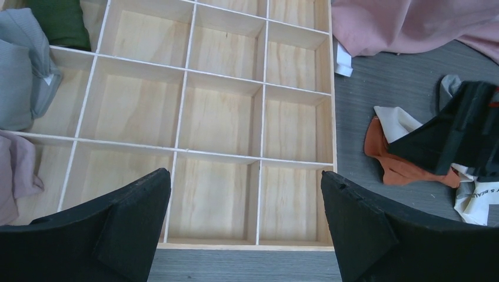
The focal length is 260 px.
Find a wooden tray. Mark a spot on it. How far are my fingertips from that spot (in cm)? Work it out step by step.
Where the fingertips would meet: pixel (245, 173), depth: about 14.9 cm
Wooden tray: pixel (198, 95), depth: about 37.5 cm
Ahead = object depth - fingertip depth = 37.5 - 14.9 = 22.6 cm
Right of the fingertips: about -7.2 cm
Down from the fingertips: about -8.7 cm
Straight-line distance = sqrt(ahead^2 + right^2 + down^2) = sqrt(22.6^2 + (-7.2)^2 + (-8.7)^2) = 25.3 cm
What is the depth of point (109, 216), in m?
0.084
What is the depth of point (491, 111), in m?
0.248
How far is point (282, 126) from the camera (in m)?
0.402
